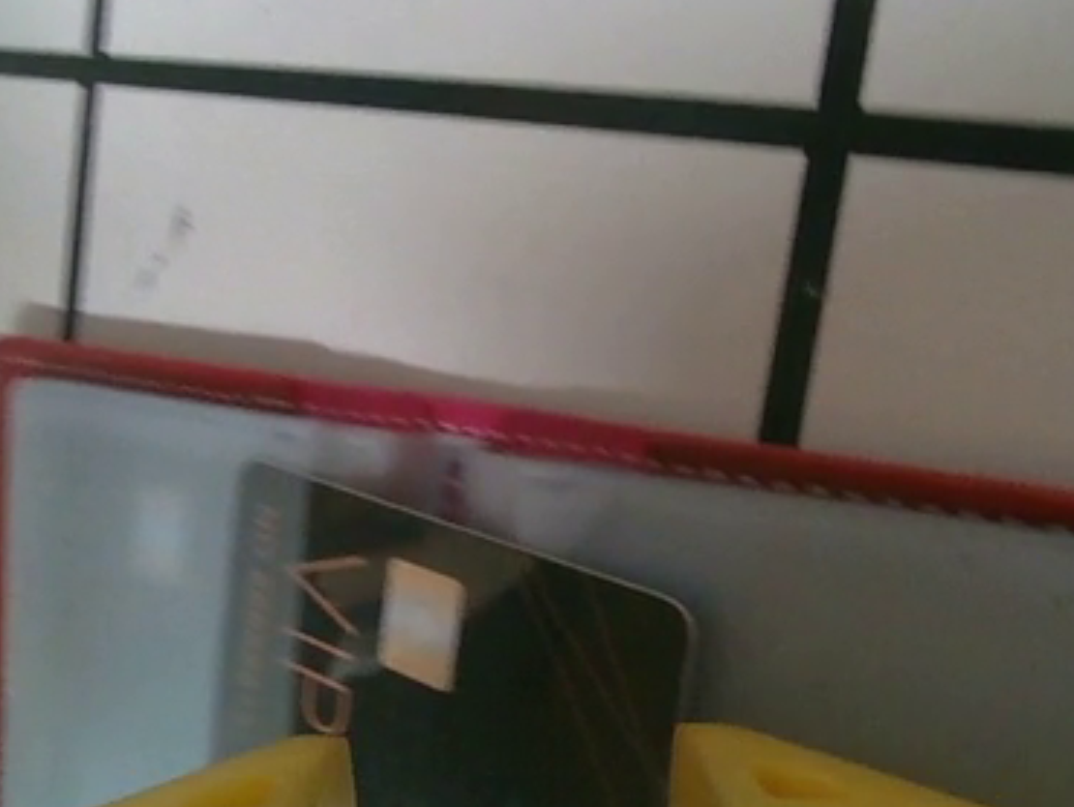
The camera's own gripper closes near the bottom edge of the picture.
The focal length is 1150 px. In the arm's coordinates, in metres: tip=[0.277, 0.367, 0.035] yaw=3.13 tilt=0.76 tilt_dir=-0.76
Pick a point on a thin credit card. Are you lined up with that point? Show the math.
Thin credit card: pixel (500, 683)
Where the gripper would land if it went straight down: (614, 739)
Offset right in the picture ≈ -0.012 m
Offset up in the picture ≈ 0.004 m
Picture right, in the arm's axes = (cos(yaw), sin(yaw)) = (cos(3.13), sin(3.13)) = (-1.000, 0.012)
Picture up, in the arm's axes = (-sin(yaw), cos(yaw)) = (-0.012, -1.000)
Move = offset right × picture right + offset up × picture up = -0.012 × (-1.000, 0.012) + 0.004 × (-0.012, -1.000) = (0.012, -0.004) m
Target = tip + move = (0.277, 0.367) + (0.012, -0.004) = (0.289, 0.363) m
Distance to move = √(0.012² + (-0.004)²) = 0.013 m
Lined up (within 0.02 m)? 0.013 < 0.02, so yes
